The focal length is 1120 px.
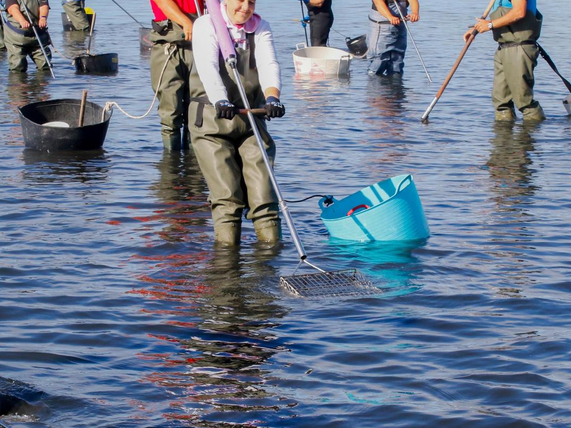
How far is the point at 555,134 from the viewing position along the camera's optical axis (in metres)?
13.7

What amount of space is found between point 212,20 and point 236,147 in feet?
3.14

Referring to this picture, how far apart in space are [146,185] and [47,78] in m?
8.19

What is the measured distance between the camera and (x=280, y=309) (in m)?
7.16

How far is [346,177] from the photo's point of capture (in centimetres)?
1121

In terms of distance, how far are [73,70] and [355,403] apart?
14953mm

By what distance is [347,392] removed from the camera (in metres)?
5.83

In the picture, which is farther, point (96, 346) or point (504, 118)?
point (504, 118)

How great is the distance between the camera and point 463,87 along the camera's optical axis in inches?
718

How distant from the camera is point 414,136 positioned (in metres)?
13.6

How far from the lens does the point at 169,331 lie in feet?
22.0

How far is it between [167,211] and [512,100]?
20.6 feet

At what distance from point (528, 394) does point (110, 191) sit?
5.63 metres

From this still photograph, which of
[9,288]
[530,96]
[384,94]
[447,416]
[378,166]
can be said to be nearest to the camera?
[447,416]

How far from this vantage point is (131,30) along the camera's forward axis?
28327 mm

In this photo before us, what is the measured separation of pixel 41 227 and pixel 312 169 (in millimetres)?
3466

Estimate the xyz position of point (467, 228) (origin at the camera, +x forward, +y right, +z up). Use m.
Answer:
(9.30, 1.51, -0.12)

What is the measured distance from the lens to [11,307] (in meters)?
7.06

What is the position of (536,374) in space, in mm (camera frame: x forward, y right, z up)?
(6073, 1361, -872)

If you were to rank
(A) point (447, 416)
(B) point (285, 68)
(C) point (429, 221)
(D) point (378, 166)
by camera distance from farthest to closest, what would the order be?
(B) point (285, 68)
(D) point (378, 166)
(C) point (429, 221)
(A) point (447, 416)

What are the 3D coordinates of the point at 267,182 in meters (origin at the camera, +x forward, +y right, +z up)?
(8.11, -0.13, 0.23)

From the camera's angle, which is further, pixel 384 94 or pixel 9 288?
pixel 384 94

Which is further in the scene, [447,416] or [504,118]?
[504,118]
